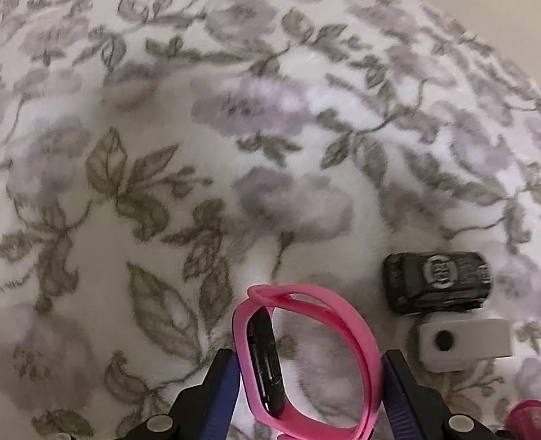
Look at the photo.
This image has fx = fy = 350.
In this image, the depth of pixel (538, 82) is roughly 30.8 cm.
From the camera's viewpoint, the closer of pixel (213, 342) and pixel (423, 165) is pixel (213, 342).
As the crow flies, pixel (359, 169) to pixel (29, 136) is 22.3 cm.
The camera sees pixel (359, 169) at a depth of 20.9 cm.
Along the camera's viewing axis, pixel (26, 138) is 19.1 cm out.
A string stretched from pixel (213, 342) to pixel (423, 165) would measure 17.2 cm.
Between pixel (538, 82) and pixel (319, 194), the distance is 35.4 cm.
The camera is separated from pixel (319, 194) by 19.9 cm.
